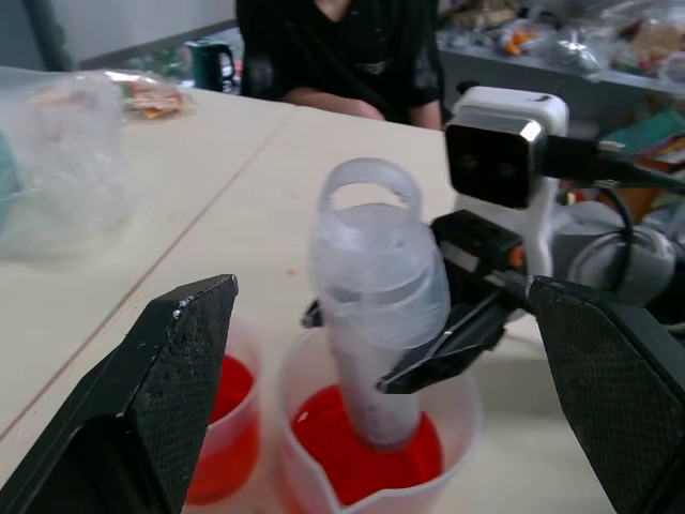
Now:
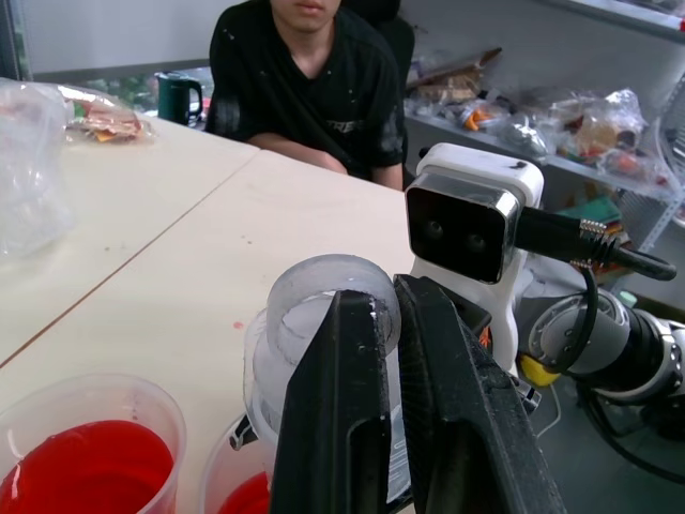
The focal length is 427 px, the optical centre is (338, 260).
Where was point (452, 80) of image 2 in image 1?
[487, 2]
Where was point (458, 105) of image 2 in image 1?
[496, 29]
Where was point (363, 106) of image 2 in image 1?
[393, 43]
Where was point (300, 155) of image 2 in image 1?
[336, 107]
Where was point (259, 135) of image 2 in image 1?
[293, 91]
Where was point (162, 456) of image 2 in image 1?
[242, 374]
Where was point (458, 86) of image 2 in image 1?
[495, 7]
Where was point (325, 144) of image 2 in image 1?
[358, 89]
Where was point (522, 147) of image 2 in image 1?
[571, 65]
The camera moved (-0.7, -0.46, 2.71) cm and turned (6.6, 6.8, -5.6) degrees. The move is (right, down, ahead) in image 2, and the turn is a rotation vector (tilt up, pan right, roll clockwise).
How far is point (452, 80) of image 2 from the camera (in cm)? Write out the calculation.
In image 1: (487, 2)
Lens distortion: small
Without the rotation = (487, 2) rotated by (-6.6, -6.8, 5.6) degrees = (445, 84)
Disparity in x = 445 − 452 = -7 px, too small to triangulate
Depth by eye ≈ 139.2 cm
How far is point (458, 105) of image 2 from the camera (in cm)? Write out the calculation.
In image 1: (496, 29)
Lens distortion: small
Without the rotation = (496, 29) rotated by (-6.6, -6.8, 5.6) degrees = (452, 109)
Disparity in x = 452 − 458 = -6 px, too small to triangulate
Depth by eye ≈ 137.8 cm
